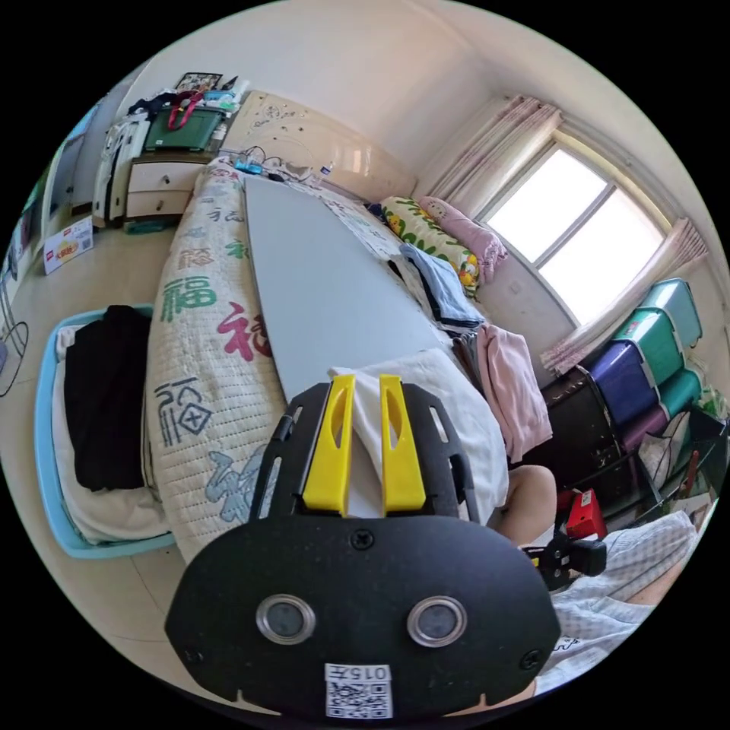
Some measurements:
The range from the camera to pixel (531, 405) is 55 cm.
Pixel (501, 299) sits 164 cm from the camera.
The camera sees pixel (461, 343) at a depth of 63 cm.
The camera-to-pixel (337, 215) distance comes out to 95 cm.
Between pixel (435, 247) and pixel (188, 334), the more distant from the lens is pixel (435, 247).
